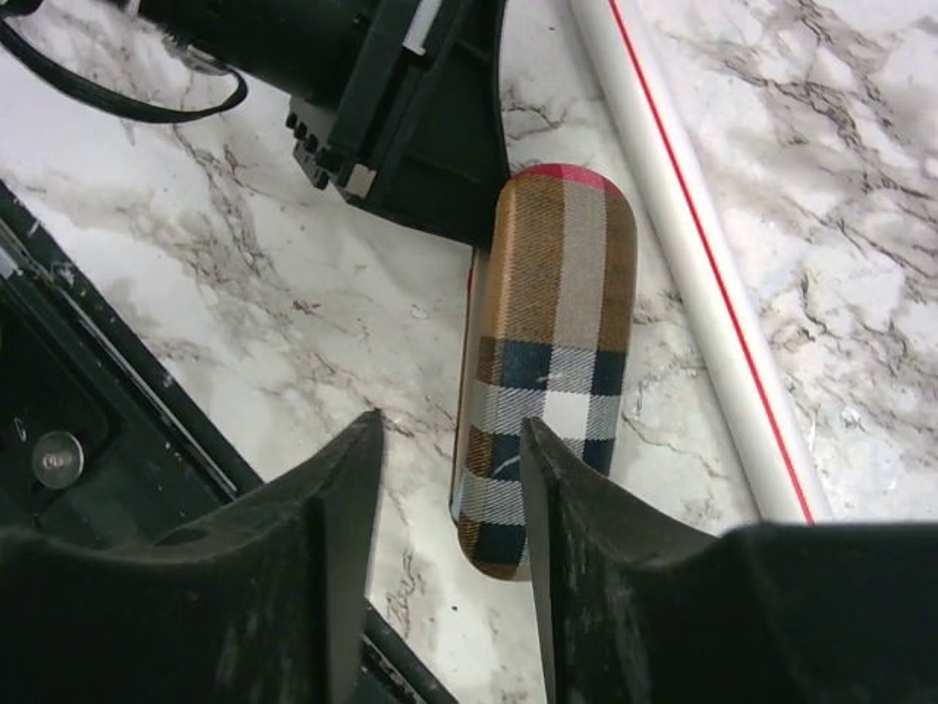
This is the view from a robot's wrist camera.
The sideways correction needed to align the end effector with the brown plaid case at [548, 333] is 1.3 inches right.
